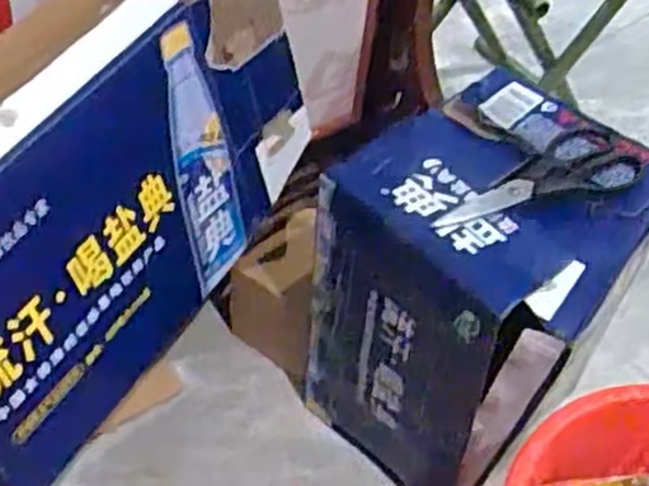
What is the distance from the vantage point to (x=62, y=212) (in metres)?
0.60

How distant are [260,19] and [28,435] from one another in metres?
0.40

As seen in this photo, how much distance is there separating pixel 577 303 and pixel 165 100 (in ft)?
1.16

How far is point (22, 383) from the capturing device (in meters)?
0.60

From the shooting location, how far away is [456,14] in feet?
4.88

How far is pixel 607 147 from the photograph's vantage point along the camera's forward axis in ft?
2.47

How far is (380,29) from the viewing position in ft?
3.12

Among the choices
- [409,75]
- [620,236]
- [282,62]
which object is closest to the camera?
[620,236]

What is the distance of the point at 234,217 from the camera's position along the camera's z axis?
2.572 ft

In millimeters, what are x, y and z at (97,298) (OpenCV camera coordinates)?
(-172, 42, 650)

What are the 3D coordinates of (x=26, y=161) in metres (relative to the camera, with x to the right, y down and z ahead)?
(-0.198, -0.054, 0.568)

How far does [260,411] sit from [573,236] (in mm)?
410

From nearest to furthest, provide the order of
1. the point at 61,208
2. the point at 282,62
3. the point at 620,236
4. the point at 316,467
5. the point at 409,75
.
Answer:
the point at 61,208, the point at 620,236, the point at 282,62, the point at 316,467, the point at 409,75

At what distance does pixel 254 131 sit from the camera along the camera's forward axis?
31.55 inches

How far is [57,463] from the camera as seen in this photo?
2.140 ft

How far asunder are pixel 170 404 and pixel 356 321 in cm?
26.5

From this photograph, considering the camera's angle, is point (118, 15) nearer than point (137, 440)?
Yes

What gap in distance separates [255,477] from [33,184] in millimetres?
436

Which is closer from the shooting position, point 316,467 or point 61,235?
point 61,235

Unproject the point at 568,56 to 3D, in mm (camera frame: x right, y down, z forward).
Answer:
(341, -261, 1219)

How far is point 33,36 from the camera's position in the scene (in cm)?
60.5

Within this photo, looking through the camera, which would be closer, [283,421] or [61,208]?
[61,208]

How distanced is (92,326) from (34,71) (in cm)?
19.3
